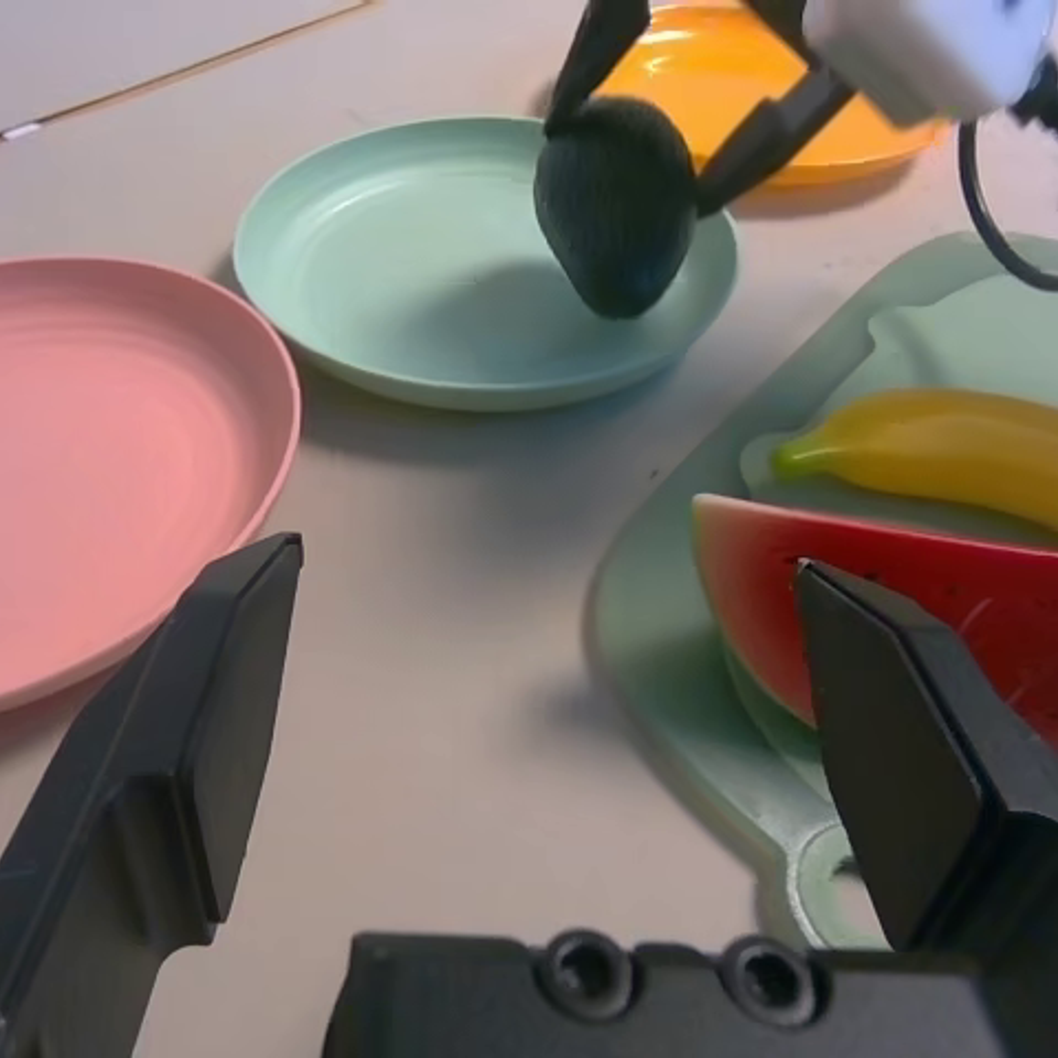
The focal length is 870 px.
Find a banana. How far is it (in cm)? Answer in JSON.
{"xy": [1056, 468], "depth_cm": 25.8}
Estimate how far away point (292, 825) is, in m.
0.22
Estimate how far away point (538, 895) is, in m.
0.20
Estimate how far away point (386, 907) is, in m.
0.20
